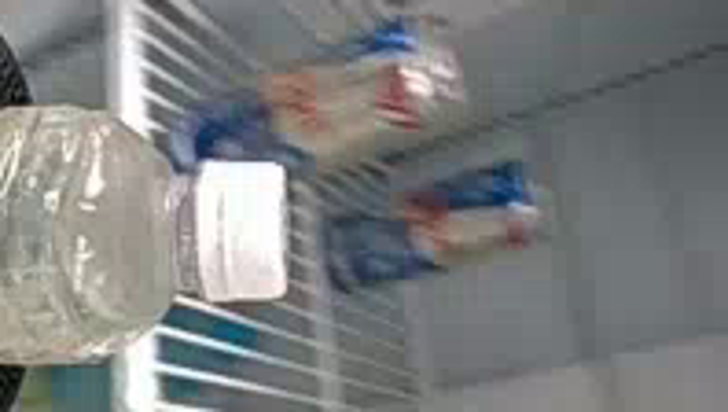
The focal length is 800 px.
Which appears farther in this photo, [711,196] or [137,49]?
[711,196]

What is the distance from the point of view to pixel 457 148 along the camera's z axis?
0.659m

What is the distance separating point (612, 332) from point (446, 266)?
0.168 meters

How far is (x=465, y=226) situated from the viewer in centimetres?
46.5

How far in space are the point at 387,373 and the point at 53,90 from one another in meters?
0.323

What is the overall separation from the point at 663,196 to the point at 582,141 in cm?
7.2

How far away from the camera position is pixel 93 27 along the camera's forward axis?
1.485 feet

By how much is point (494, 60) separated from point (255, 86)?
23.9 centimetres

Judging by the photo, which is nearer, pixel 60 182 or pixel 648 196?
pixel 60 182

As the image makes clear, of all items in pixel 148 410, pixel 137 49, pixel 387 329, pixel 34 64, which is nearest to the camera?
pixel 148 410

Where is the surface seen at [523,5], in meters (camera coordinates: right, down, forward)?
(0.096, -0.123, 0.502)

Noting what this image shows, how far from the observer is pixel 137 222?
0.153 meters

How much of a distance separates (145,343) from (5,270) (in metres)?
0.190

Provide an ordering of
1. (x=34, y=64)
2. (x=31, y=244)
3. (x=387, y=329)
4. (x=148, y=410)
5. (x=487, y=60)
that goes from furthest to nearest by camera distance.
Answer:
(x=387, y=329)
(x=487, y=60)
(x=34, y=64)
(x=148, y=410)
(x=31, y=244)

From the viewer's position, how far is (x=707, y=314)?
55.9cm

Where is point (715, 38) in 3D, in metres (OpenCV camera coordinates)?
(0.237, -0.114, 0.570)

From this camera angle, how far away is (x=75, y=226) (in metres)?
0.141

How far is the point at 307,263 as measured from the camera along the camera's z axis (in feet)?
1.590

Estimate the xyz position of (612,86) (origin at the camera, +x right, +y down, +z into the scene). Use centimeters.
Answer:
(18.0, -8.8, 61.0)

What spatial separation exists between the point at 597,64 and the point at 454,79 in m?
0.251

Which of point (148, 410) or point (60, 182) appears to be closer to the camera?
point (60, 182)

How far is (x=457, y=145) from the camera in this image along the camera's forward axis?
2.158 feet

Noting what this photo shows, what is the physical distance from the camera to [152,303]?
15.6cm
